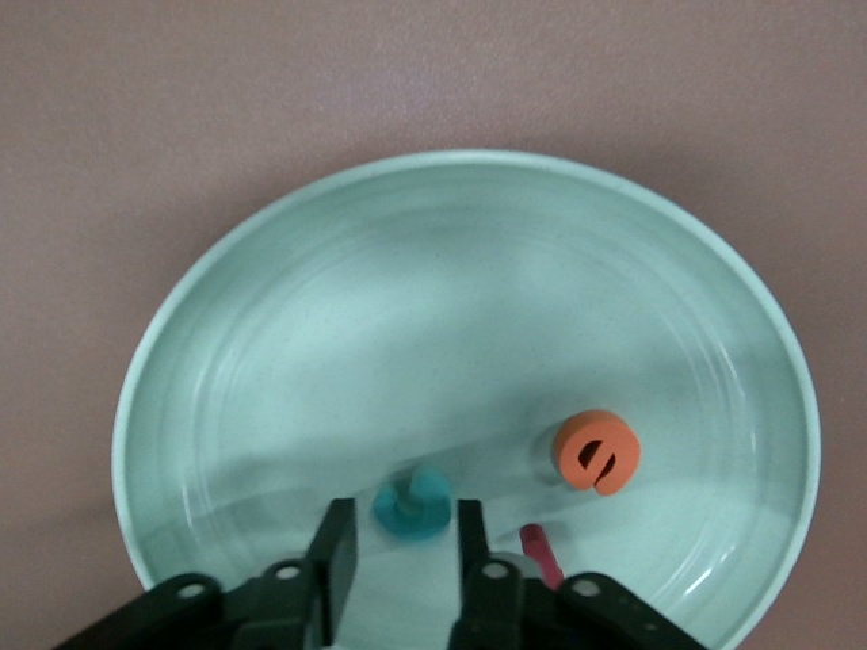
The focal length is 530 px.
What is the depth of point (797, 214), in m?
0.152
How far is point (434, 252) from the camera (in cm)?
14.3
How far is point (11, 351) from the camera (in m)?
0.156
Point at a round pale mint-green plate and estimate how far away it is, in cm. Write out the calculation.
Position in the image: (423, 308)
Endpoints: (121, 400), (814, 400)
Size in the image = 814 − 121 = 693 px
True size ≈ 18.3 cm
Depth = focal length × true size / size in the image = 530 × 18.3 / 693 = 14.0 cm
